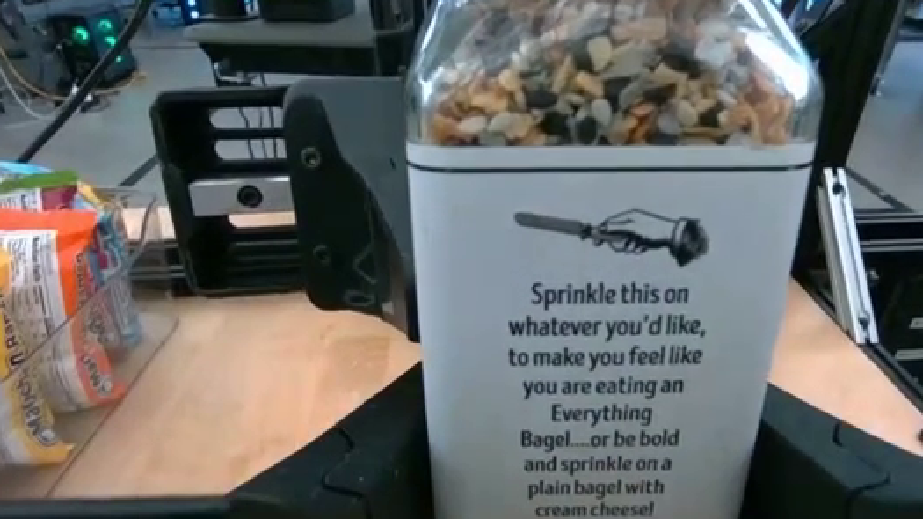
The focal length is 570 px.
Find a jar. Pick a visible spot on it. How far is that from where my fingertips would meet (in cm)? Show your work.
Where the fingertips would meet: pixel (562, 371), depth ≈ 11.0 cm
Jar: pixel (610, 303), depth ≈ 6.3 cm
Ahead = object depth - fingertip depth = 6.3 - 11.0 = -4.7 cm
Right of the fingertips ≈ 0.1 cm
Down from the fingertips ≈ -1.6 cm
Total distance = √(ahead² + right² + down²) = √((-4.7)² + 0.1² + (-1.6)²) = 5.0 cm
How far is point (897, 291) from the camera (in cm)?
56.1
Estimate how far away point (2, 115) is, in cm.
344.6
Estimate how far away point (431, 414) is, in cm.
7.2
